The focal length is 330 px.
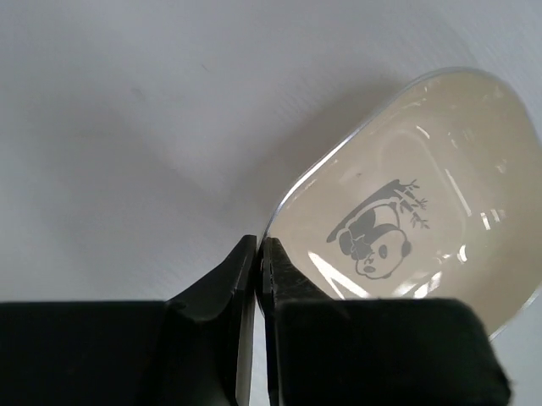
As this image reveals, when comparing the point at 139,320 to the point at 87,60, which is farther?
the point at 87,60

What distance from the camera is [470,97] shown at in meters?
0.156

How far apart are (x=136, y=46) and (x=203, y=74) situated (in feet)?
0.111

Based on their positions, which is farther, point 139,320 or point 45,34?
point 45,34

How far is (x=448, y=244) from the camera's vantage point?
177 mm

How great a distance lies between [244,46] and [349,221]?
0.334 feet

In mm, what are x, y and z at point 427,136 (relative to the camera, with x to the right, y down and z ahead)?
(76, -35, 163)

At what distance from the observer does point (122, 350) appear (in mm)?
31

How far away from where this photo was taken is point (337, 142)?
163 millimetres

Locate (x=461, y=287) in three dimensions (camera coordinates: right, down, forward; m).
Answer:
(0.103, 0.043, 0.180)

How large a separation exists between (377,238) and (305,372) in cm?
15.3

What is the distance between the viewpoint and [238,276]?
9.7 centimetres

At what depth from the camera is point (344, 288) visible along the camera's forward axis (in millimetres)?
180

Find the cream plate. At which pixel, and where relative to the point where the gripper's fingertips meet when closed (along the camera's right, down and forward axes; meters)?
(406, 212), offset (0.075, -0.014, 0.022)

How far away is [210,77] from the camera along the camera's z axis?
0.164 meters

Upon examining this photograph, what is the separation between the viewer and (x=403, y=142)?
162mm

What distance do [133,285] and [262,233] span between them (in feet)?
0.259

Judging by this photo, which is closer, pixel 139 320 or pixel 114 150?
pixel 139 320
